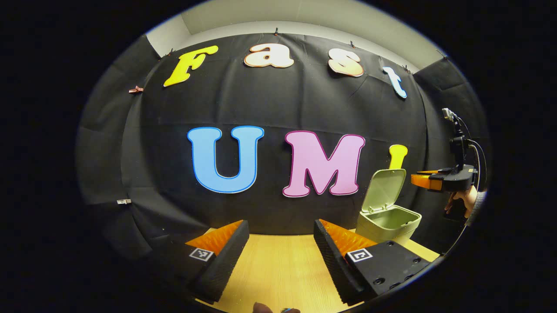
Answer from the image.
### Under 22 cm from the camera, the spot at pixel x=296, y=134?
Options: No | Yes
No

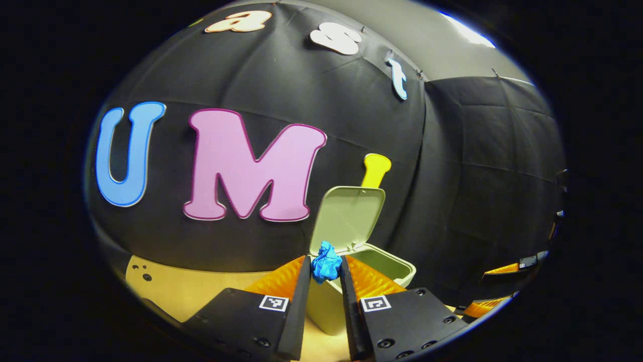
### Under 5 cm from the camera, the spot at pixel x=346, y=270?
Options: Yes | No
No

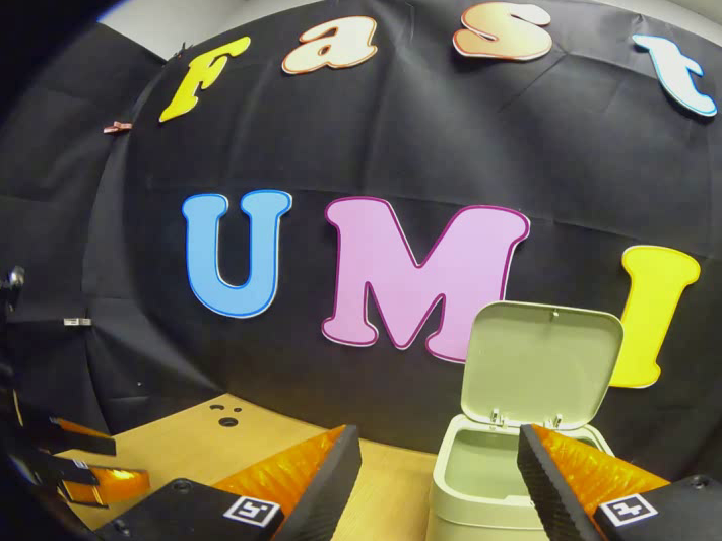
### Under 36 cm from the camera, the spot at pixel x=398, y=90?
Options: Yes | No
No

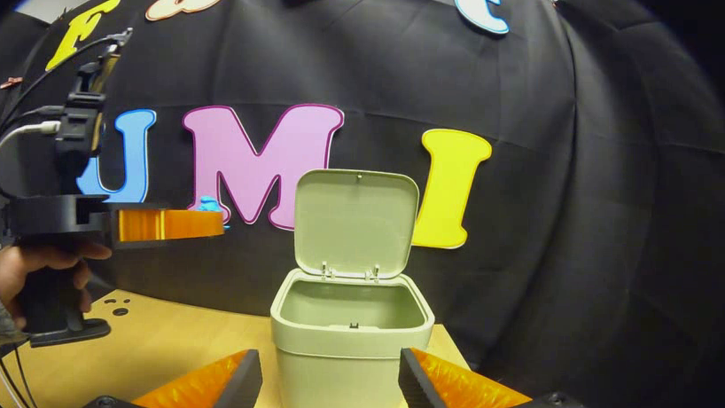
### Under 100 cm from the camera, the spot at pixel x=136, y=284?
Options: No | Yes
Yes

